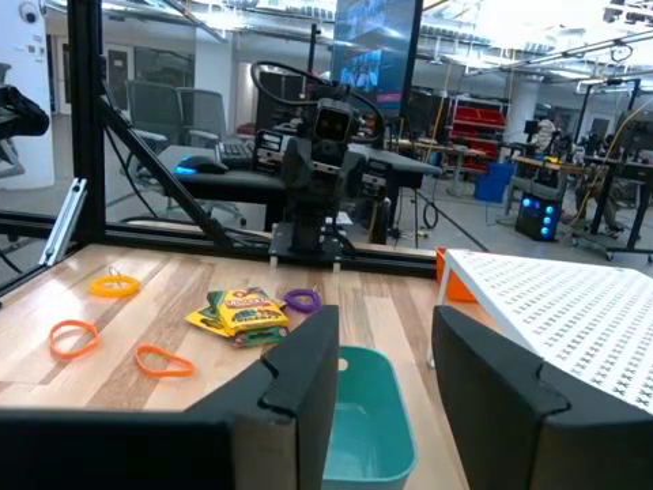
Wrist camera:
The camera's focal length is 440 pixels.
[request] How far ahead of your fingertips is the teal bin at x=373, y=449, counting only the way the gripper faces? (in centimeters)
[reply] 18.0
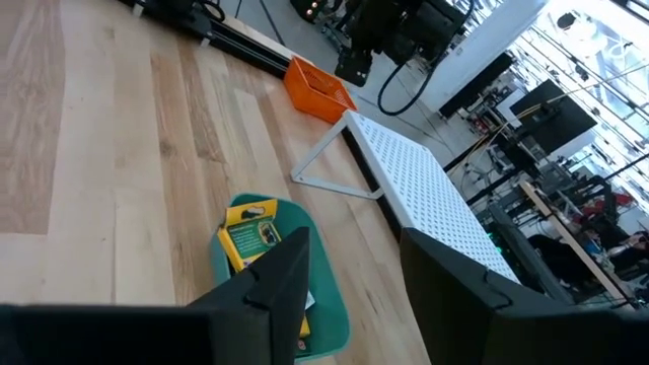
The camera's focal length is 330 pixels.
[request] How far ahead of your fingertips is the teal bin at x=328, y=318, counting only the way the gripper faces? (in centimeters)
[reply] 15.5
